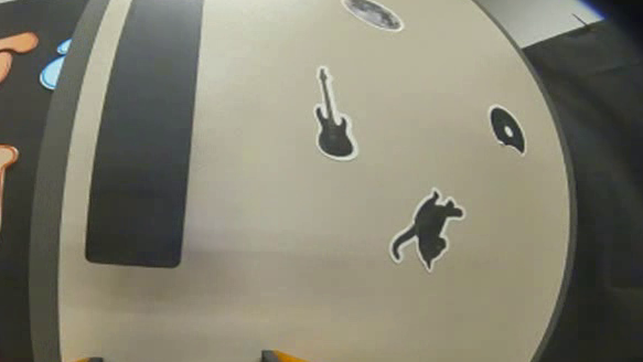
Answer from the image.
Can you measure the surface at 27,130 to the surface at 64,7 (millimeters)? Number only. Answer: 439
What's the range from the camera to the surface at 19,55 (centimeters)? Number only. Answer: 62
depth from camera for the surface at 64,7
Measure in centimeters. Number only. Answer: 69
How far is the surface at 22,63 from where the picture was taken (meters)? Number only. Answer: 0.62
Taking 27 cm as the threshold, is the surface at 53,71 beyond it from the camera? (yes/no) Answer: Yes
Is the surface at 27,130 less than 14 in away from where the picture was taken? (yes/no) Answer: No
